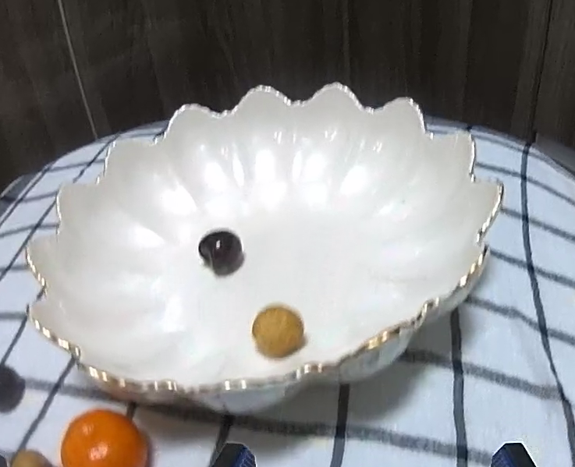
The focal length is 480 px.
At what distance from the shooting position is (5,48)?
0.516 meters

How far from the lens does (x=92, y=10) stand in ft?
1.828

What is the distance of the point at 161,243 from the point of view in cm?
34.8

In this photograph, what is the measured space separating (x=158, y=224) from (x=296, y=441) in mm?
204

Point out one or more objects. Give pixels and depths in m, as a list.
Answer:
- tan longan [276, 333]: 0.245 m
- checked cloth [561, 330]: 0.238 m
- dark grape [220, 251]: 0.301 m
- white scalloped bowl [116, 253]: 0.325 m

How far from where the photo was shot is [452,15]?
567 millimetres

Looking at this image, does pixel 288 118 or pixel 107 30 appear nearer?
pixel 288 118

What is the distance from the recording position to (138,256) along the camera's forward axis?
334mm

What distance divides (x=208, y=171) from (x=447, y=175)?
0.185 meters

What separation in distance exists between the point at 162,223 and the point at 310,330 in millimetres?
158

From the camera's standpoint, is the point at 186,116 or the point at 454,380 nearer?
the point at 454,380

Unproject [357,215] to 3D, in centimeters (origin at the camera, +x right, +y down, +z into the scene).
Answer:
(4.9, -1.3, 34.0)

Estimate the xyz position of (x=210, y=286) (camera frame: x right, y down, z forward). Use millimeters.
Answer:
(-50, 33, 304)

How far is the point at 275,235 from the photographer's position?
0.339m

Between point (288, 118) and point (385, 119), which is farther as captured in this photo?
point (288, 118)

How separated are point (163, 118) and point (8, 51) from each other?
26.3 centimetres

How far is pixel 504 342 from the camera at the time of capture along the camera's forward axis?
9.45 inches

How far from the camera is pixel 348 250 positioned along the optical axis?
1.028 ft
